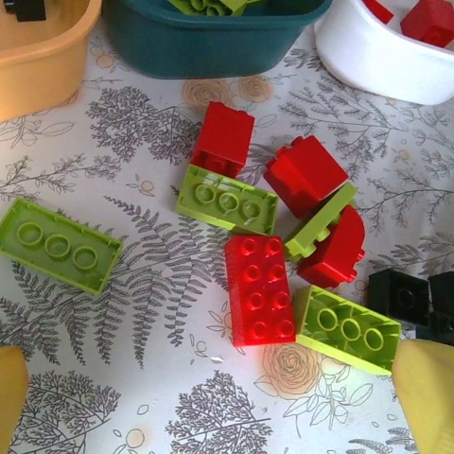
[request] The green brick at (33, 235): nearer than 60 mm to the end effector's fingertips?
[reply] no
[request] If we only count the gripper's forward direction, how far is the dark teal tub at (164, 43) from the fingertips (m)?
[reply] approximately 0.186 m
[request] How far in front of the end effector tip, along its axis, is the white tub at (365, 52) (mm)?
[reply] approximately 240 mm
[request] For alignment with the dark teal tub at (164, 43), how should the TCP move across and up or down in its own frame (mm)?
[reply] left: 26 mm and up: 76 mm
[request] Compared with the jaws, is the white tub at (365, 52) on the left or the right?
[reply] right
